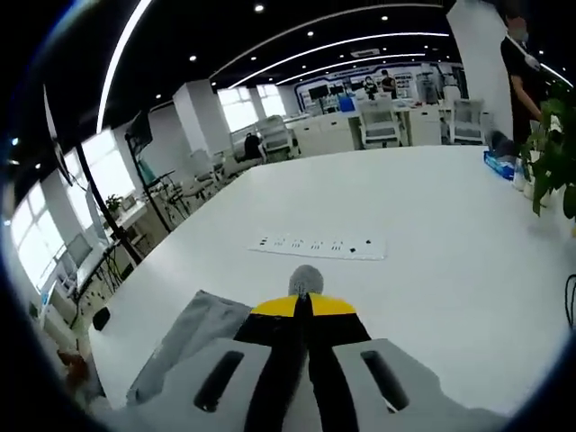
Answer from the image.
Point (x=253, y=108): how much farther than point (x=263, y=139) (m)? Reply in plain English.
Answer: 2.69 m.
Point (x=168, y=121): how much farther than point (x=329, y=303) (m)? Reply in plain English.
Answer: 3.56 m.
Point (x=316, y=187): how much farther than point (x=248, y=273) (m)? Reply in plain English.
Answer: 0.24 m.
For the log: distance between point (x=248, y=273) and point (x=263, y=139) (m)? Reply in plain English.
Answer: Approximately 2.71 m.
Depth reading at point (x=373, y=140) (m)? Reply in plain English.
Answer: The depth is 2.15 m.
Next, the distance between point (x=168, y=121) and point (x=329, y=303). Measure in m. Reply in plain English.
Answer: I get 5.38 m.
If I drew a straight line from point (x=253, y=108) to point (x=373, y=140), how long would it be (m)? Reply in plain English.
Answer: ~4.71 m
